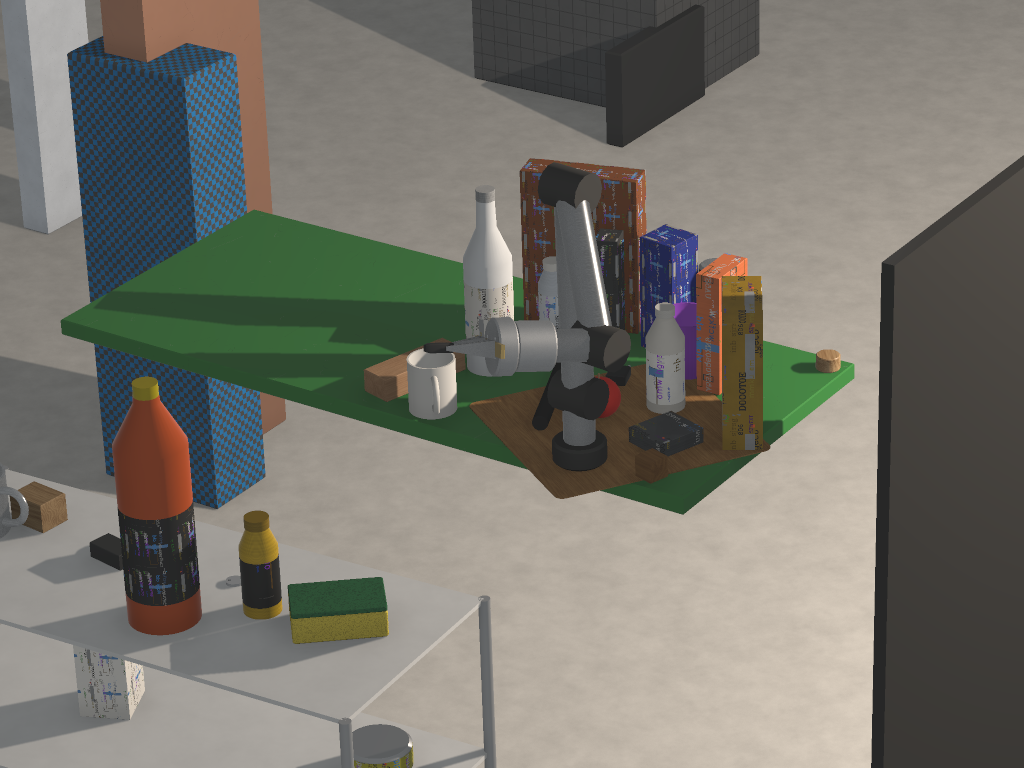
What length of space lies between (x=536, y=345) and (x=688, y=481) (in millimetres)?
398

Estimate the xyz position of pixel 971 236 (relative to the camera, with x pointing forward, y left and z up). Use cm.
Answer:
(479.7, -63.9, 20.5)

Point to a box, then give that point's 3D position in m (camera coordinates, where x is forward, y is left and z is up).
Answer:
[742, 363], at (5.055, -0.338, 0.030)

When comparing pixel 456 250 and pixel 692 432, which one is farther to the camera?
pixel 456 250

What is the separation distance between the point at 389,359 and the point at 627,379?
1.213ft

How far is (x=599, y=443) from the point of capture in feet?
16.659

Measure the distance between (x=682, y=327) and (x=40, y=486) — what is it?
130.3cm

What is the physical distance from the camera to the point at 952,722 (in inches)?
202.58

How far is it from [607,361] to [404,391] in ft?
1.933

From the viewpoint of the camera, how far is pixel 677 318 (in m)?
5.361

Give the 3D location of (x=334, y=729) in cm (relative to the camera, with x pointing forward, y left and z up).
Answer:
(426.3, 21.9, -42.7)

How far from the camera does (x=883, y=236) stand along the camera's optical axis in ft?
24.950

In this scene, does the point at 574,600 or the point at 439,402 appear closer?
the point at 439,402

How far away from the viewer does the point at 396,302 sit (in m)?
5.618

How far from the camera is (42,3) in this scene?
754.2cm

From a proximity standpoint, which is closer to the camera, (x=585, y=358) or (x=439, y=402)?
(x=585, y=358)

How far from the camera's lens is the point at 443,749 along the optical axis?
4215 mm

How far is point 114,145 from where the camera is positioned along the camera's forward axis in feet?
20.804

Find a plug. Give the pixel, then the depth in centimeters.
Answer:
(620, 375), 531.3 centimeters
